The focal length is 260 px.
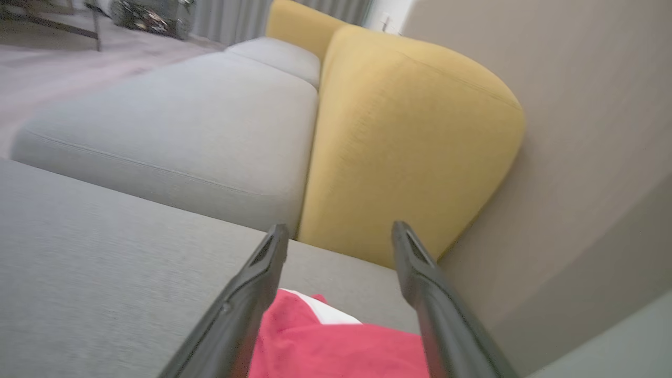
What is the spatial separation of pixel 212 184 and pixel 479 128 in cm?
47.5

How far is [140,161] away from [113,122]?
12.0cm

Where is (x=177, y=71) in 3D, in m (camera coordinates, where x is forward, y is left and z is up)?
(0.822, 0.517, 0.449)

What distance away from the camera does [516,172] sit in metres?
0.447

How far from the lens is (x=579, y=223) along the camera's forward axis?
1.088ft

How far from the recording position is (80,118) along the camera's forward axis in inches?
18.85

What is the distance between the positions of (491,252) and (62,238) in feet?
1.975

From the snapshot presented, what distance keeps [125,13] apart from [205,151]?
303.7cm

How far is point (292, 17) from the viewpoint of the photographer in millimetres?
2287

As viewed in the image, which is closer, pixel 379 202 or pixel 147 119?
pixel 379 202

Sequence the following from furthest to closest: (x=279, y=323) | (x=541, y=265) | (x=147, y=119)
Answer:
(x=147, y=119), (x=541, y=265), (x=279, y=323)

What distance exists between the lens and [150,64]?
5.899ft

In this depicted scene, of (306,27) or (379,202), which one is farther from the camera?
(306,27)

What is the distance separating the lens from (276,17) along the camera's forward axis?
2.312 m

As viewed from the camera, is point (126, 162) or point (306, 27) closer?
point (126, 162)

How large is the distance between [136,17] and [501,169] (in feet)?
11.276

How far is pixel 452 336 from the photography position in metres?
0.064

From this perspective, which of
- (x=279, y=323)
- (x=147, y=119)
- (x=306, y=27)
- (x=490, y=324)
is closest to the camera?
(x=279, y=323)

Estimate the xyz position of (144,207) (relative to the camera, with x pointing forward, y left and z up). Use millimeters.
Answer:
(353, 267, 3)

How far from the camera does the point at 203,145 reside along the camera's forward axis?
540mm

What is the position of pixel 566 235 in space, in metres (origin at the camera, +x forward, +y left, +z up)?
(0.345, -0.313, -0.036)

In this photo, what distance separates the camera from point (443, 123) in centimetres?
37.9

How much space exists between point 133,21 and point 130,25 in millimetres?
45
